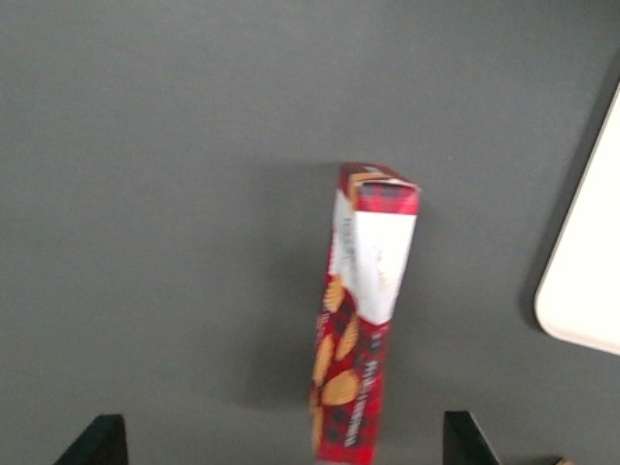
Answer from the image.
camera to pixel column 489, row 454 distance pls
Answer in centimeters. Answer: Depth: 12.1 cm.
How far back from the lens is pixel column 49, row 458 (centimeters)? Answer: Approximately 49.5 cm.
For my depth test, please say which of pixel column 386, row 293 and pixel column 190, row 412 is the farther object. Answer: The farther one is pixel column 190, row 412.
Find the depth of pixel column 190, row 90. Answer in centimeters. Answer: The depth is 43.1 cm.
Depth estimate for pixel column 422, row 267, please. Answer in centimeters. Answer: It's 46.6 cm away.
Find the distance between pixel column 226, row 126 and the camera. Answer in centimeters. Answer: Maybe 43.7 cm.
